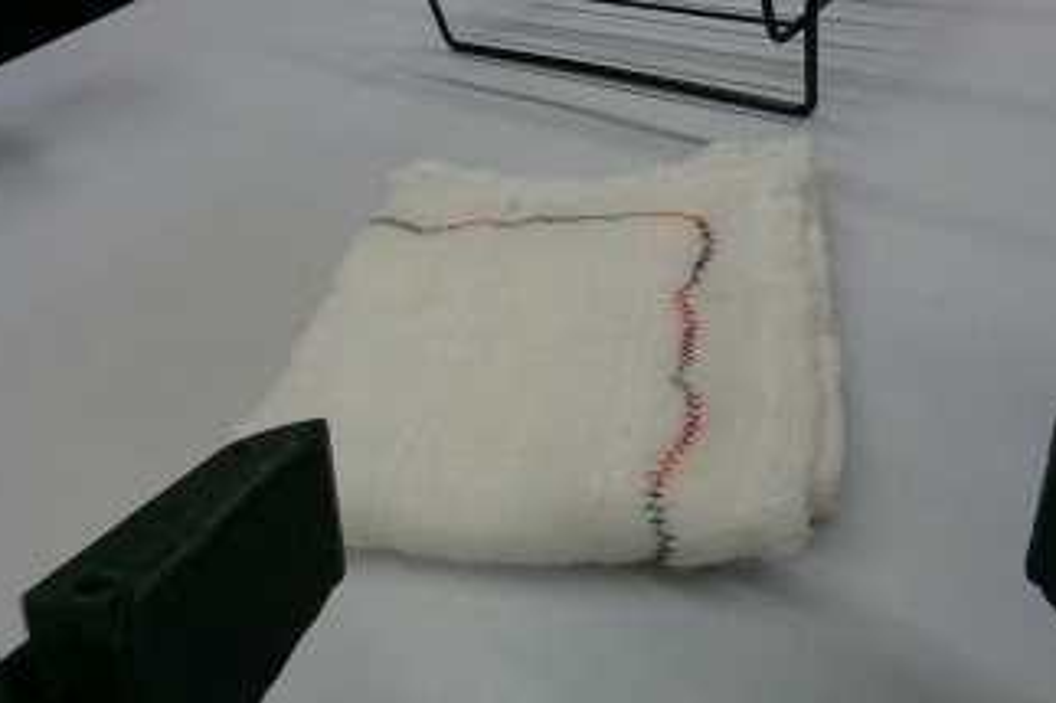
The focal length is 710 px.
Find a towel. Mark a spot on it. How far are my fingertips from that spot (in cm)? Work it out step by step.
Where the fingertips would meet: pixel (672, 446), depth ~ 11.2 cm
Towel: pixel (563, 367), depth ~ 18.1 cm
Ahead = object depth - fingertip depth = 18.1 - 11.2 = 6.9 cm
Right of the fingertips ~ -2.2 cm
Down from the fingertips ~ -1.5 cm
Straight-line distance = sqrt(ahead**2 + right**2 + down**2) = sqrt(6.9**2 + (-2.2)**2 + (-1.5)**2) = 7.4 cm
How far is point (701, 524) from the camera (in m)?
0.142
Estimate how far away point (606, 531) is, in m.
0.148
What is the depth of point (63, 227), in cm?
31.0
